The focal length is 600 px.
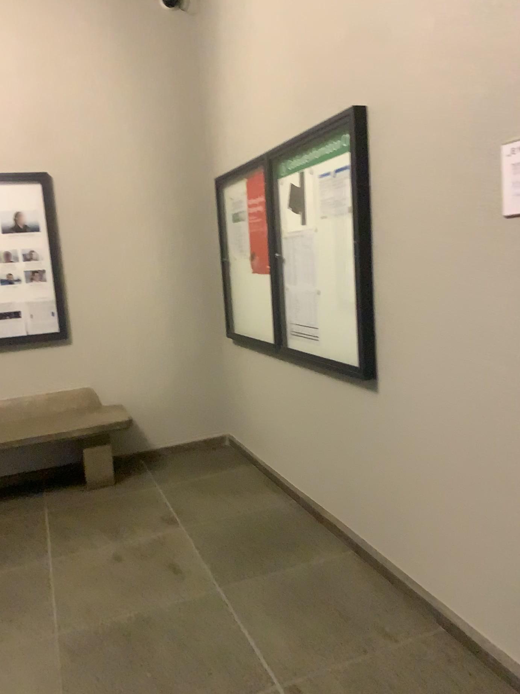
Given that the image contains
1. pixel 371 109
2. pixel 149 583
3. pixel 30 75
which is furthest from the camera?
pixel 30 75

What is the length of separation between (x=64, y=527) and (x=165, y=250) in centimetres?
202

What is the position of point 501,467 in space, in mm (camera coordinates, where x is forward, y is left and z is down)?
(1928, -772, 386)

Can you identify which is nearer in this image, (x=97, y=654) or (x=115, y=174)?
(x=97, y=654)

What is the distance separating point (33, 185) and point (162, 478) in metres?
2.16

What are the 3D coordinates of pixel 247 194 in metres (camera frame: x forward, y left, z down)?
(3.77, 0.08, -0.96)

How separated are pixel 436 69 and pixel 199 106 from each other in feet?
8.83

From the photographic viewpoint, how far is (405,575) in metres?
2.53

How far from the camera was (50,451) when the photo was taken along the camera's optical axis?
3.90 m

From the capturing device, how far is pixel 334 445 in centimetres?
307

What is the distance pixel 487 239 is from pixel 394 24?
0.93 meters

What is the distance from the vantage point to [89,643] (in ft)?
7.69

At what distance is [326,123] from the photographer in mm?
2710

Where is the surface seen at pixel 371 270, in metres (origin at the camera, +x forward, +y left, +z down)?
(2.50, -0.46, -0.32)

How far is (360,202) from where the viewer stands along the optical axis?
2437 mm

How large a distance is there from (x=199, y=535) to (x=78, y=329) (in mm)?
1804

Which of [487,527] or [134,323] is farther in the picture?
[134,323]

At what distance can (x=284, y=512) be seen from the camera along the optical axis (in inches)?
134

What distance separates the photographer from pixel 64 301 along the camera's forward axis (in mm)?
4151

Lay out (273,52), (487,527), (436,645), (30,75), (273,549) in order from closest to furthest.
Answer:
(487,527), (436,645), (273,549), (273,52), (30,75)

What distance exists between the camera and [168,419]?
454 cm

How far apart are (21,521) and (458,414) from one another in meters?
2.66

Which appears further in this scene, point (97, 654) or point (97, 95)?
point (97, 95)
